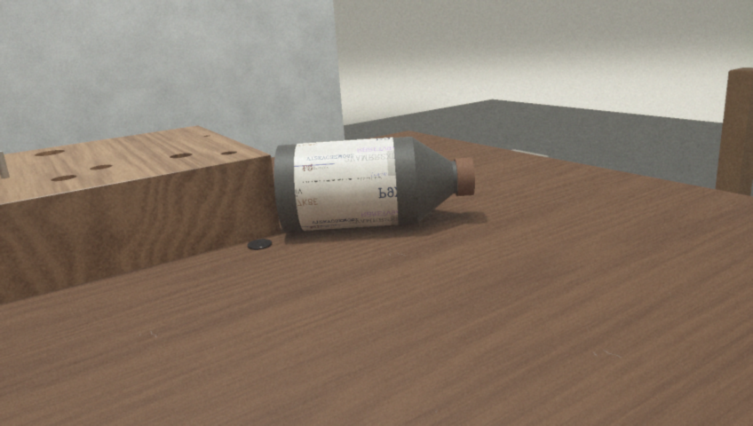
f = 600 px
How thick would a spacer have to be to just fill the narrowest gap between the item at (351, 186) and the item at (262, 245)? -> Around 0.5 in.
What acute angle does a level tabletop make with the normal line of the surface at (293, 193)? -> Around 9°.
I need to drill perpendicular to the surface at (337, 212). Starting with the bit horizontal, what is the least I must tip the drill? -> Around 22°.
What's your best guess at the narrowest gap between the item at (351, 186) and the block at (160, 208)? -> Around 0.2 in.
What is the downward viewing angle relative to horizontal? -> Around 18°.
